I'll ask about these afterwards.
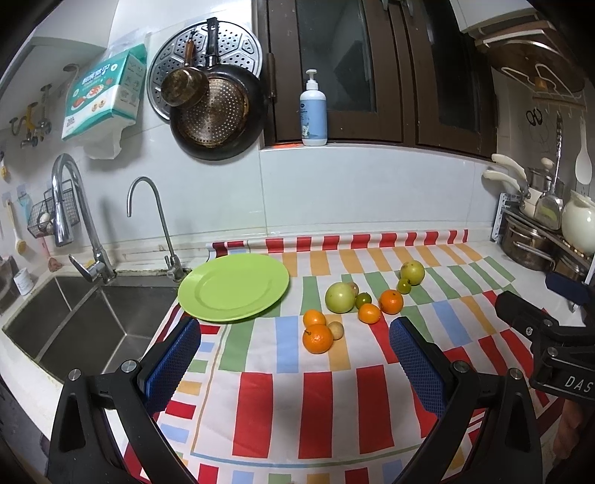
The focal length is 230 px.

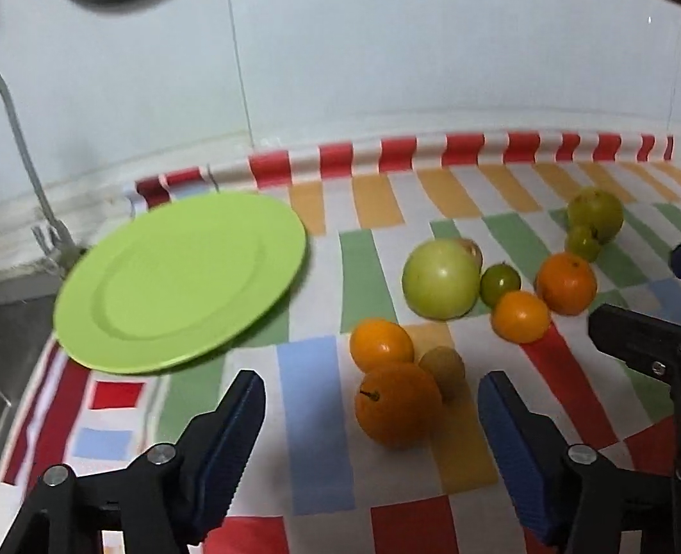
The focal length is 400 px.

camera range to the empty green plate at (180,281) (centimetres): 29.7
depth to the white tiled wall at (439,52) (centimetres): 35.7
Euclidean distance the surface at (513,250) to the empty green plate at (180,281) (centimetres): 26.6
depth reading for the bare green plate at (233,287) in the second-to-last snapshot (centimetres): 43.3
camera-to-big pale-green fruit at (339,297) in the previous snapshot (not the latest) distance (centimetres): 34.7
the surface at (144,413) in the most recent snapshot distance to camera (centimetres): 20.4
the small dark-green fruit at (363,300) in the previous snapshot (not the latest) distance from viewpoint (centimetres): 35.3
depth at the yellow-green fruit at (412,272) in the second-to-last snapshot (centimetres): 38.7
